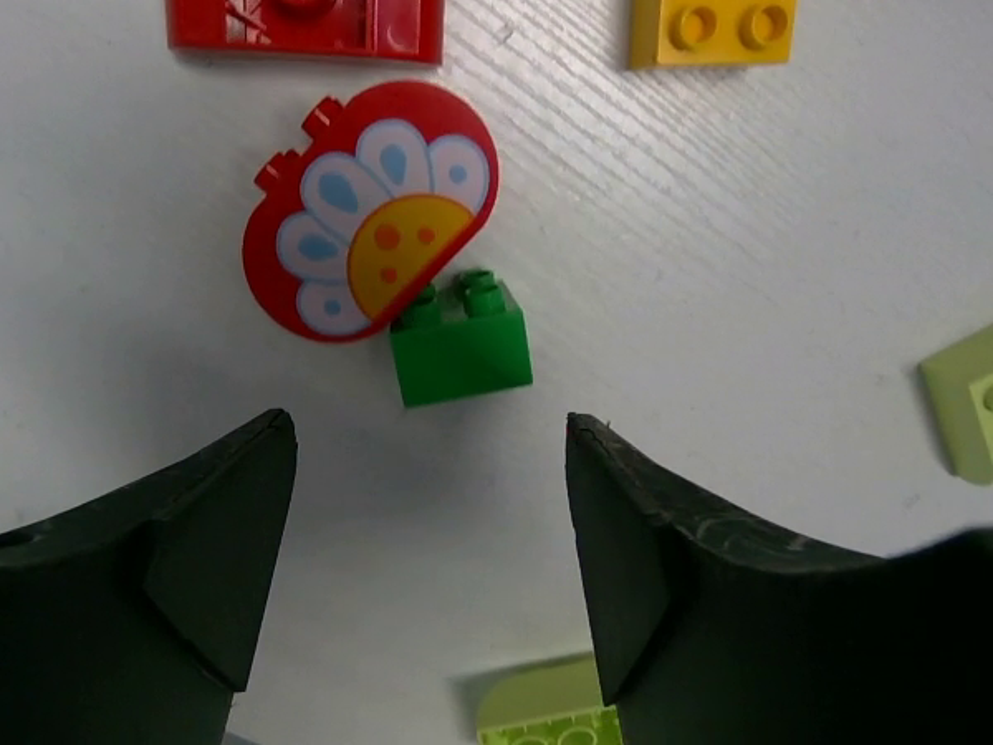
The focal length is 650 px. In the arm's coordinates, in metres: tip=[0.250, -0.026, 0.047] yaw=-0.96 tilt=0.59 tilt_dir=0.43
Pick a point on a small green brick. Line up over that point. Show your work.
Small green brick: at (957, 373)
Spot straight below the gripper: (425, 412)
Gap right in the picture ≈ 0.155 m
Gap up in the picture ≈ -0.001 m
Picture right, in the arm's axes = (cos(yaw), sin(yaw)) = (cos(-0.96), sin(-0.96)) = (0.574, -0.819)
Picture up, in the arm's axes = (-sin(yaw), cos(yaw)) = (0.819, 0.574)
Move = gap right × picture right + gap up × picture up = 0.155 × (0.574, -0.819) + (-0.001) × (0.819, 0.574) = (0.088, -0.128) m
Goal = tip + move = (0.250, -0.026) + (0.088, -0.128) = (0.338, -0.154) m
Distance to move = √(0.088² + (-0.128)²) = 0.155 m
Already lined up (within 0.02 m)? 0.155 ≥ 0.02, so no
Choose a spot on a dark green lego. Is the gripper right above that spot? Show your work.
Dark green lego: at (457, 340)
Spot straight below the gripper: (425, 412)
Gap right in the picture ≈ 0.008 m
Gap up in the picture ≈ 0.018 m
Picture right, in the arm's axes = (cos(yaw), sin(yaw)) = (cos(-0.96), sin(-0.96)) = (0.574, -0.819)
Picture up, in the arm's axes = (-sin(yaw), cos(yaw)) = (0.819, 0.574)
Move = gap right × picture right + gap up × picture up = 0.008 × (0.574, -0.819) + 0.018 × (0.819, 0.574) = (0.019, 0.004) m
Goal = tip + move = (0.250, -0.026) + (0.019, 0.004) = (0.269, -0.022) m
Distance to move = √(0.019² + 0.004²) = 0.019 m
Lined up (within 0.02 m)? 0.019 < 0.02, so yes
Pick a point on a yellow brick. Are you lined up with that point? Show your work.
Yellow brick: at (707, 7)
Spot straight below the gripper: (425, 412)
Gap right in the picture ≈ 0.063 m
Gap up in the picture ≈ 0.089 m
Picture right, in the arm's axes = (cos(yaw), sin(yaw)) = (cos(-0.96), sin(-0.96)) = (0.574, -0.819)
Picture up, in the arm's axes = (-sin(yaw), cos(yaw)) = (0.819, 0.574)
Move = gap right × picture right + gap up × picture up = 0.063 × (0.574, -0.819) + 0.089 × (0.819, 0.574) = (0.109, -0.001) m
Goal = tip + move = (0.250, -0.026) + (0.109, -0.001) = (0.359, -0.027) m
Distance to move = √(0.109² + (-0.001)²) = 0.109 m
Lined up (within 0.02 m)? 0.109 ≥ 0.02, so no
